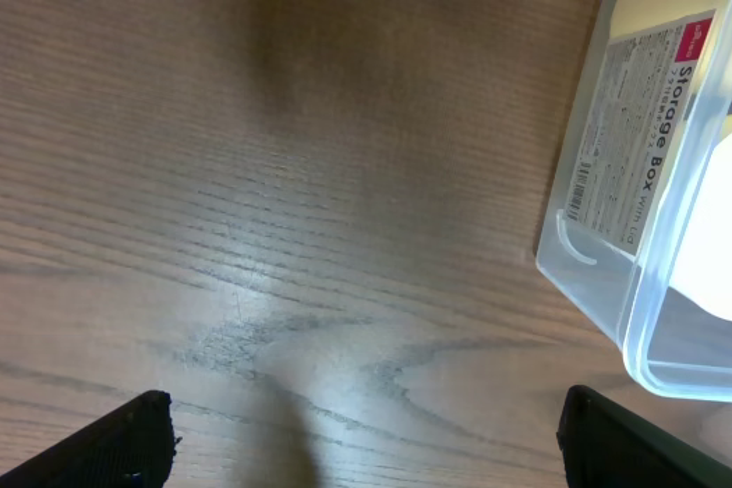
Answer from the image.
Tell me the horizontal and vertical moves to align the end effector with the container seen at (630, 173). Give it in cm.
=> 10.1 centimeters right, 2.5 centimeters up
How far forward must the end effector still travel before its fingertips come level with the container in cm?
=> about 9.1 centimeters
